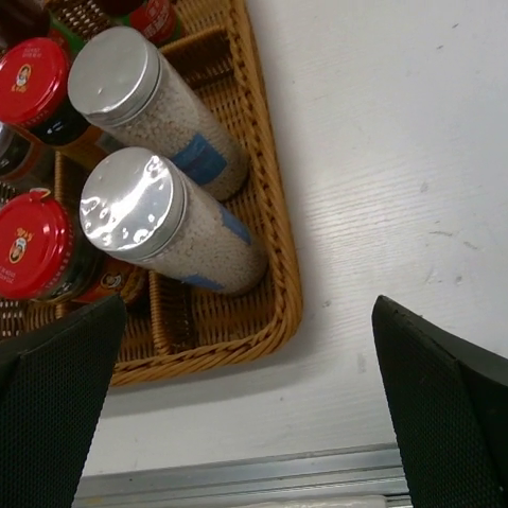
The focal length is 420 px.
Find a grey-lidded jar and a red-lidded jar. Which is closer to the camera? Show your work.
Grey-lidded jar: pixel (124, 88), depth ≈ 22.8 cm
Red-lidded jar: pixel (28, 99), depth ≈ 27.3 cm
Compare the depths: 22.8 < 27.3
Closer to the camera: grey-lidded jar
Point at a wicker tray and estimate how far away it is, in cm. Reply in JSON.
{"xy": [199, 330], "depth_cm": 34.6}
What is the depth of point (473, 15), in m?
0.342
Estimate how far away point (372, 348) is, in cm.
31.2
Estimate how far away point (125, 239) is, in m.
0.204
